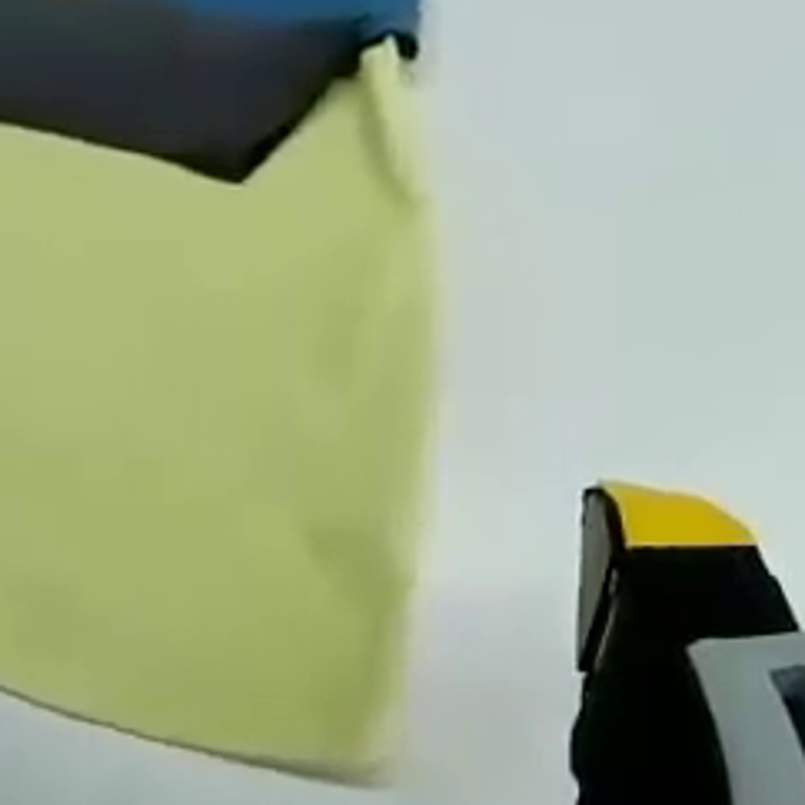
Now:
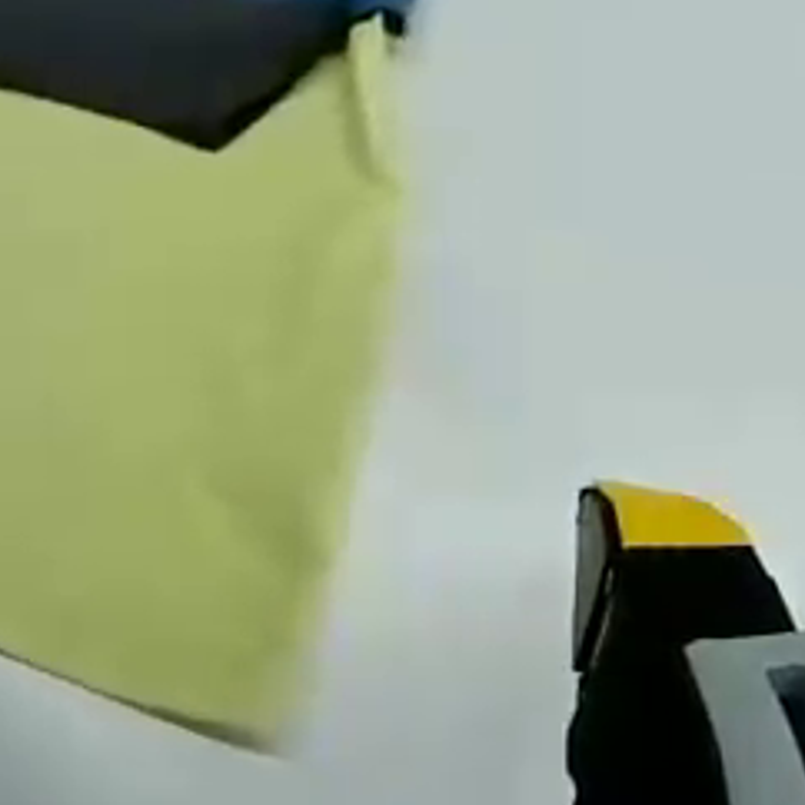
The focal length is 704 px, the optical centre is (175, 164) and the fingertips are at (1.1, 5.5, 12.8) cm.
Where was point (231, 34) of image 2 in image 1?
[240, 62]
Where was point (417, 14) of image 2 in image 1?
[425, 36]
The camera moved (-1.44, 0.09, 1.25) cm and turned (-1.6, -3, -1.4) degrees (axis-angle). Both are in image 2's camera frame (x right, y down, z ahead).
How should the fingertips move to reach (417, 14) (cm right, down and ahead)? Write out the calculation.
In image 1: (425, 36)
Lens distortion: too large to triangulate
Depth by eye ~ 28.6 cm
Right of the camera ~ 10.4 cm
Down from the camera ~ -6.5 cm
From the fingertips = (right, down, depth) - fingertips = (10.4, -6.5, 28.6) - (1.1, 5.5, 12.8) = (9.3, -12.0, 15.8) cm
Would the fingertips close on that exact spot? no
